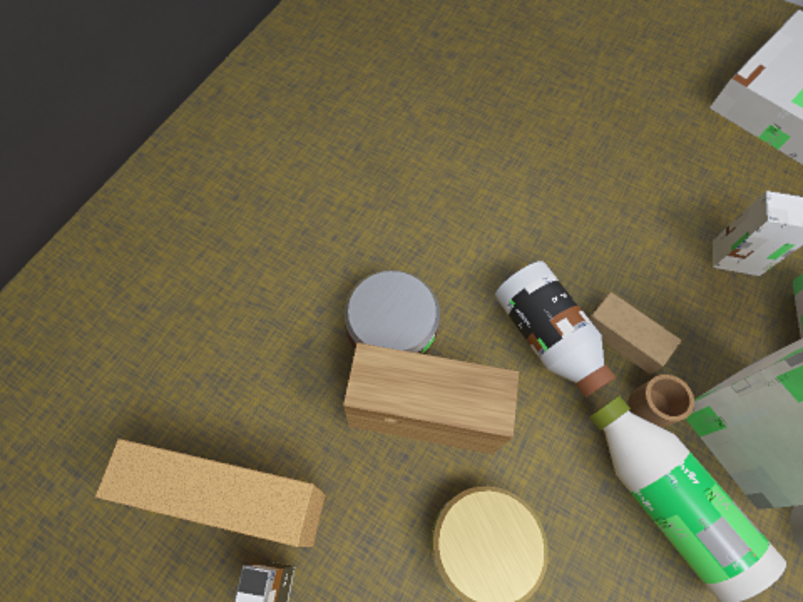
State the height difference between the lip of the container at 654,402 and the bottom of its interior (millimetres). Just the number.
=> 34
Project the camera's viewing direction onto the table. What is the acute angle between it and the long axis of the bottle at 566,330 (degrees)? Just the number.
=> 35
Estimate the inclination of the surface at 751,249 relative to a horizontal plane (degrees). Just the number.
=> 90
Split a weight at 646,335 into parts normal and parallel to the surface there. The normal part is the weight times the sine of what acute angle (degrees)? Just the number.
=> 90
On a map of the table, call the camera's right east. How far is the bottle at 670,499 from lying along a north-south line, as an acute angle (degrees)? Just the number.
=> 39
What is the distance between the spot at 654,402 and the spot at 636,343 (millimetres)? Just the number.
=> 54
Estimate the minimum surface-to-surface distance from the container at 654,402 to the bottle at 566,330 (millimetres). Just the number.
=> 23
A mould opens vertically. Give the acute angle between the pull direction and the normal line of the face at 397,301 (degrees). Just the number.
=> 0
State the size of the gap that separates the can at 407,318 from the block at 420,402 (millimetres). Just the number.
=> 7
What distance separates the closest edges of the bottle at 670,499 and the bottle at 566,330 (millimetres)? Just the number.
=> 13
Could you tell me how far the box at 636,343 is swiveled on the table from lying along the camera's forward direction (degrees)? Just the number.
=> 54
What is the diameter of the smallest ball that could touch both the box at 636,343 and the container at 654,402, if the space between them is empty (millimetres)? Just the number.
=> 11
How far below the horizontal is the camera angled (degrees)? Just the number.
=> 66
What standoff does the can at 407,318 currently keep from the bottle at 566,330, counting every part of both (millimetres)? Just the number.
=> 53
